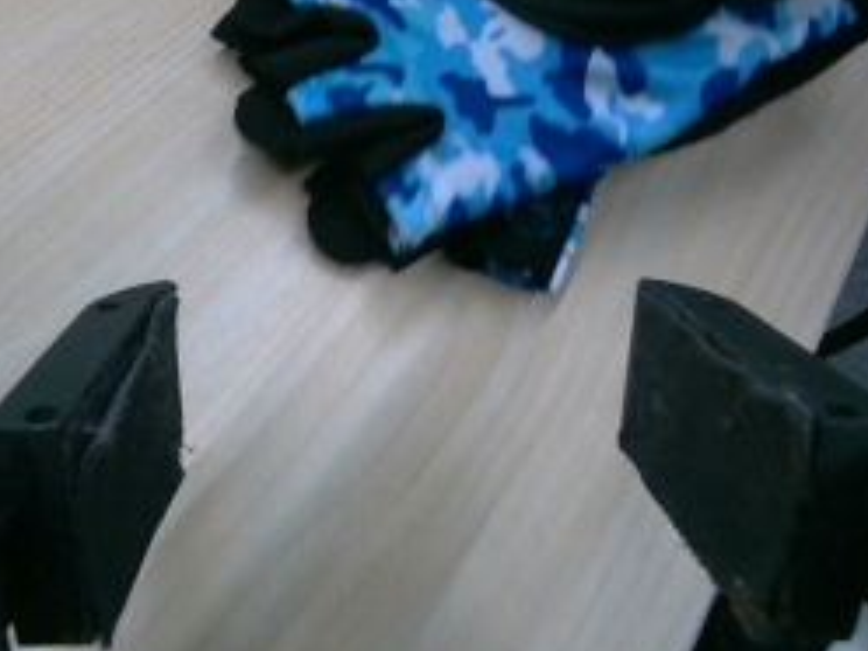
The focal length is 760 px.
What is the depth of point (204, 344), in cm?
13.5
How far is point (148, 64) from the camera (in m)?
0.17
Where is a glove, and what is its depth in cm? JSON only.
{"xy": [467, 113], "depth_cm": 14.2}
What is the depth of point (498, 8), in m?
0.15
